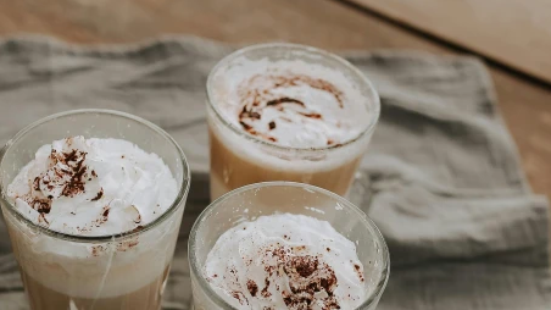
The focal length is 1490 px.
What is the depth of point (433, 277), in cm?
77.3
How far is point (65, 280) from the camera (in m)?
0.623
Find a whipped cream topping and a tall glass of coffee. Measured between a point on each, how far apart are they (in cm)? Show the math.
Whipped cream topping: pixel (93, 187), depth ≈ 61.7 cm
Tall glass of coffee: pixel (93, 263), depth ≈ 61.0 cm
Offset across the image ≈ 3.1 cm
Depth offset = 61.7 − 61.0 = 0.7 cm
Straight-line distance = √(offset across the image² + depth offset²) = √(3.1² + 0.7²) = 3.2 cm
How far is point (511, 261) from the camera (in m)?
0.779
